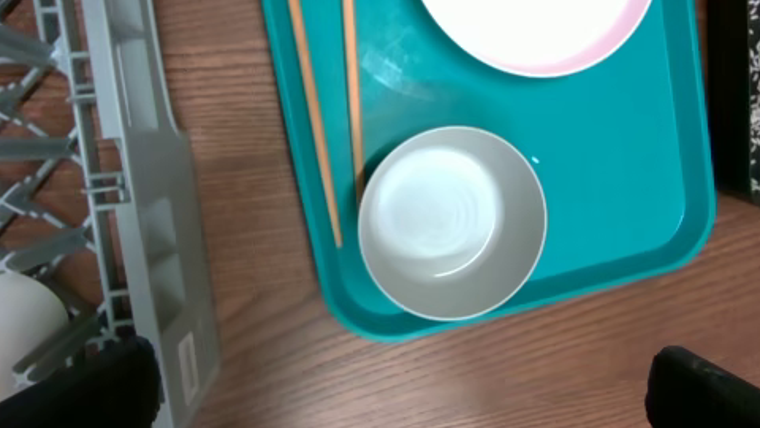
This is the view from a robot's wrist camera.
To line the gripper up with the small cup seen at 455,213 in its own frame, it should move 3.5 cm to the right and 10.4 cm down.
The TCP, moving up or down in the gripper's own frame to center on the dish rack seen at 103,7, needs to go 4.4 cm up.
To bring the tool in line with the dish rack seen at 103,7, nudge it left.
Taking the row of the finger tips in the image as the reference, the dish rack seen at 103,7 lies above it.
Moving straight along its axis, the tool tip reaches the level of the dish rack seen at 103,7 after 16.2 cm.
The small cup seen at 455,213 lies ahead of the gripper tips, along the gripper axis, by 24.4 cm.
